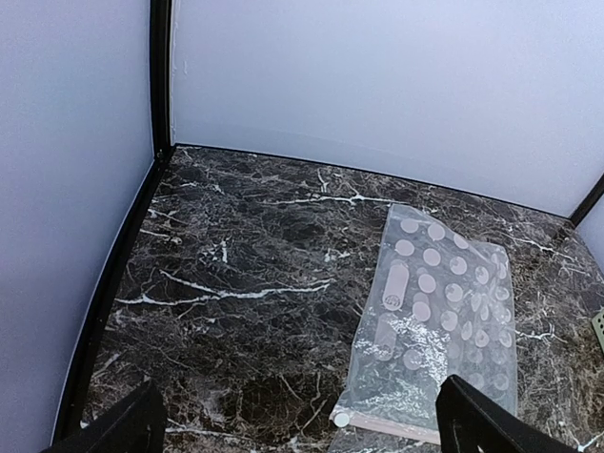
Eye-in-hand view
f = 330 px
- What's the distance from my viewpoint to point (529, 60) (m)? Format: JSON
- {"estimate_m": 0.496}
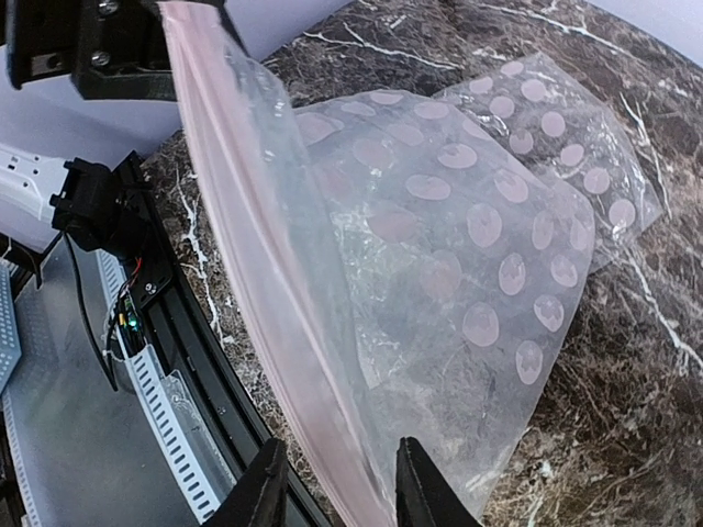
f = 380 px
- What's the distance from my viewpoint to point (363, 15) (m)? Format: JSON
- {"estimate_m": 0.519}
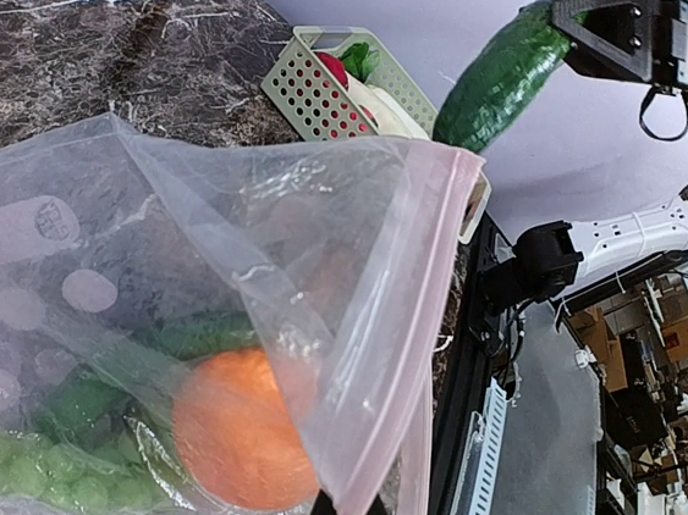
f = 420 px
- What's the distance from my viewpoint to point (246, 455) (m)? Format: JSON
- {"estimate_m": 0.148}
